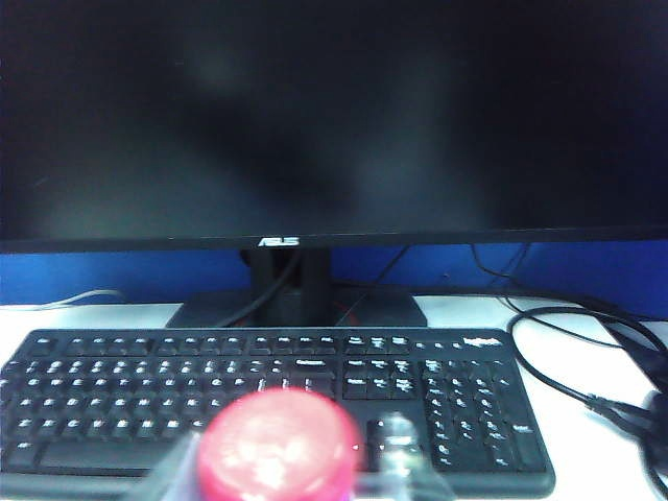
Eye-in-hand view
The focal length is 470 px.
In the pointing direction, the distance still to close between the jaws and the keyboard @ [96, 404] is 7.4 inches.
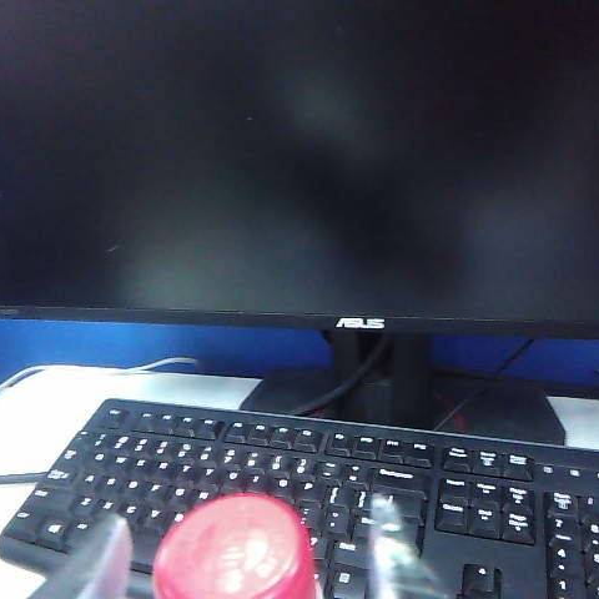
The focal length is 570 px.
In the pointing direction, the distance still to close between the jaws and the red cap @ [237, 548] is 0.3 inches.
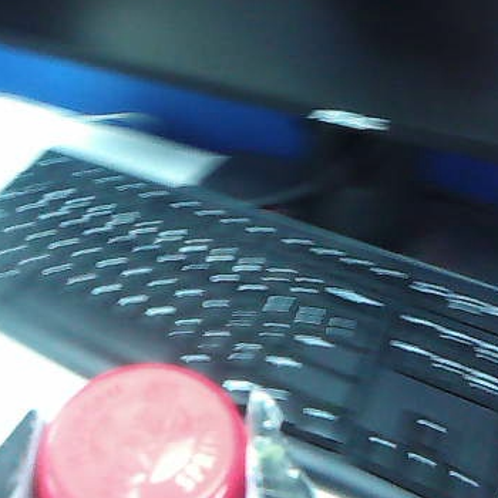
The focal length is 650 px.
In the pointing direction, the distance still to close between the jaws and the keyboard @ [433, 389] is 6.6 inches.
